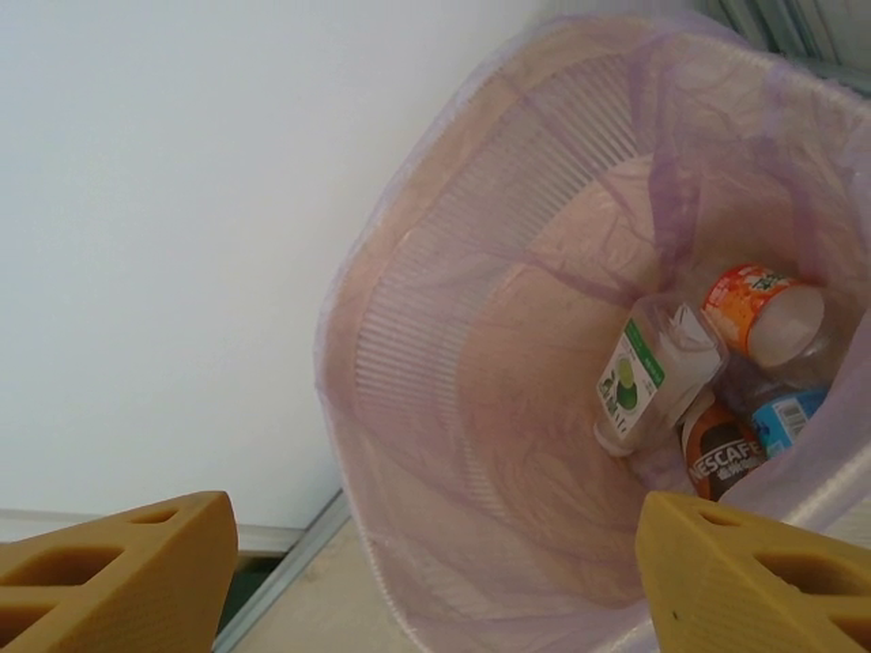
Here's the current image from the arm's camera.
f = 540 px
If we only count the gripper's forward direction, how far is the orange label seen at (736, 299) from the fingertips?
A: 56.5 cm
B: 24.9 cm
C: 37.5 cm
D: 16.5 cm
B
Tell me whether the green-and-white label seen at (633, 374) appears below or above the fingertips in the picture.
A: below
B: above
B
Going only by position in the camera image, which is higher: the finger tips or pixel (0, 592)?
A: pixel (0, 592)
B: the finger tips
B
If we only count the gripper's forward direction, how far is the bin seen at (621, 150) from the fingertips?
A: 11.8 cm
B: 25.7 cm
B
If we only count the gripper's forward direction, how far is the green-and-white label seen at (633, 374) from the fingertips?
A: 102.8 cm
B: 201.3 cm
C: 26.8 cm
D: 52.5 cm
C
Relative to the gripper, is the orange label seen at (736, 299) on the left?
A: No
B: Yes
A
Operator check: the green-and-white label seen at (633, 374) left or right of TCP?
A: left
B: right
B
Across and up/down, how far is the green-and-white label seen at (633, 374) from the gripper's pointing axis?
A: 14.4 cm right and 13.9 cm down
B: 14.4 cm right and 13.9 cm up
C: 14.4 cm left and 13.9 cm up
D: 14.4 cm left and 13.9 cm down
A
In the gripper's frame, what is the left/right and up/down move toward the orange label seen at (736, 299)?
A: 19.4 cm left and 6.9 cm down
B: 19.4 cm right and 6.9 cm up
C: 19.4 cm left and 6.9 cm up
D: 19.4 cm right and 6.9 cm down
D
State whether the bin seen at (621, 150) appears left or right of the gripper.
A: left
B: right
B
